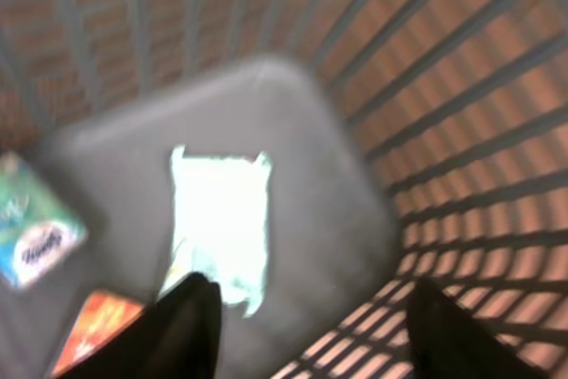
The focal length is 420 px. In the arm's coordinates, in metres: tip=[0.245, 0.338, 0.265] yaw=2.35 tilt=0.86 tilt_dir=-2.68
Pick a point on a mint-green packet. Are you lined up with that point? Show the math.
Mint-green packet: pixel (3, 207)
Spot straight below the gripper: (194, 295)
Error right in the picture ≈ -0.127 m
Error up in the picture ≈ 0.051 m
Picture right, in the arm's axes = (cos(yaw), sin(yaw)) = (cos(2.35), sin(2.35)) = (-0.703, 0.711)
Picture up, in the arm's axes = (-sin(yaw), cos(yaw)) = (-0.711, -0.703)
Move = error right × picture right + error up × picture up = -0.127 × (-0.703, 0.711) + 0.051 × (-0.711, -0.703) = (0.053, -0.126) m
Target = tip + move = (0.245, 0.338) + (0.053, -0.126) = (0.298, 0.212) m
Distance to move = √(0.053² + (-0.126)²) = 0.137 m
Lined up (within 0.02 m)? 0.137 ≥ 0.02, so no
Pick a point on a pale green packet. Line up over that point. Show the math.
Pale green packet: pixel (220, 236)
Spot straight below the gripper: (194, 295)
Error right in the picture ≈ 0.015 m
Error up in the picture ≈ 0.044 m
Picture right, in the arm's axes = (cos(yaw), sin(yaw)) = (cos(2.35), sin(2.35)) = (-0.703, 0.711)
Picture up, in the arm's axes = (-sin(yaw), cos(yaw)) = (-0.711, -0.703)
Move = error right × picture right + error up × picture up = 0.015 × (-0.703, 0.711) + 0.044 × (-0.711, -0.703) = (-0.042, -0.020) m
Target = tip + move = (0.245, 0.338) + (-0.042, -0.020) = (0.203, 0.318) m
Distance to move = √((-0.042)² + (-0.020)²) = 0.047 m
Lined up before the move (within 0.02 m)? 0.047 ≥ 0.02, so no
